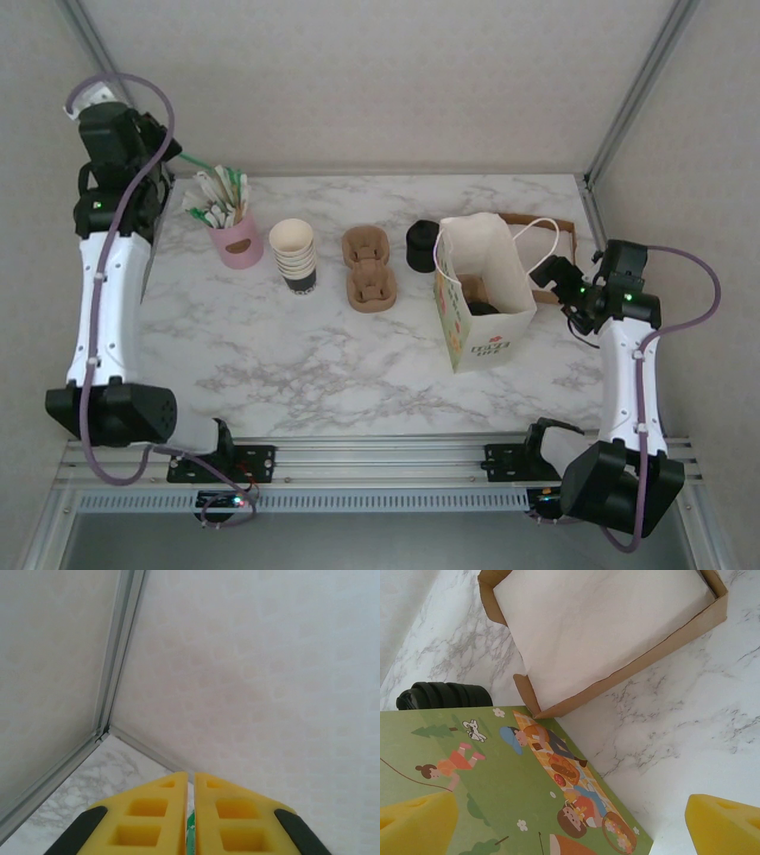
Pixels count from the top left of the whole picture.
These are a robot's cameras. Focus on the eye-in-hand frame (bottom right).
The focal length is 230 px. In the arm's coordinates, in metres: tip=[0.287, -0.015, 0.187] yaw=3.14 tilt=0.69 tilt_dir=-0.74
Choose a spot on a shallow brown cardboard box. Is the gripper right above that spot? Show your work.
Shallow brown cardboard box: at (659, 648)
Going straight down, the gripper lands at: (660, 751)
Offset right in the image ≈ 0.009 m
Offset up in the image ≈ 0.094 m
Image right, in the arm's axes = (cos(yaw), sin(yaw)) = (cos(3.14), sin(3.14)) = (-1.000, 0.002)
Image up, in the arm's axes = (-sin(yaw), cos(yaw)) = (-0.002, -1.000)
Move = offset right · image right + offset up · image up = 0.009 · (-1.000, 0.002) + 0.094 · (-0.002, -1.000) = (-0.009, -0.094) m
Goal = tip + move = (0.287, -0.015) + (-0.009, -0.094) = (0.278, -0.109) m
Distance to move = √((-0.009)² + (-0.094)²) = 0.094 m
Lined up (within 0.02 m)? 0.094 ≥ 0.02, so no
